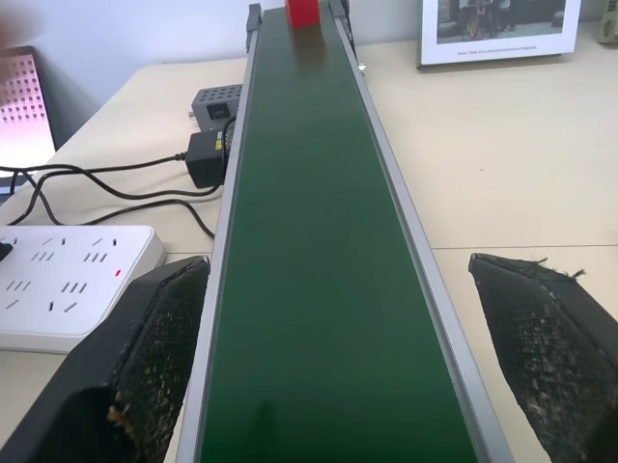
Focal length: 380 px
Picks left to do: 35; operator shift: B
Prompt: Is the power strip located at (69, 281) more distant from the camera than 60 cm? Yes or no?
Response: no

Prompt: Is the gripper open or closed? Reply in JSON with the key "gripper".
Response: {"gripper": "open"}

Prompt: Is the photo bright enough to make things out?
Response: Yes, the scene is brightly lit and the main things are easy to see.

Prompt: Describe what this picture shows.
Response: A green conveyor belt with metal edges runs along a pale tabletop between two dark gripper fingers, with a red object at its far end, a white power strip and black cables to the left, and a framed picture at the back.

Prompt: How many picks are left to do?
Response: 35 picks

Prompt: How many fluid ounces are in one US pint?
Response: There are 16 US fluid ounces in one US pint.

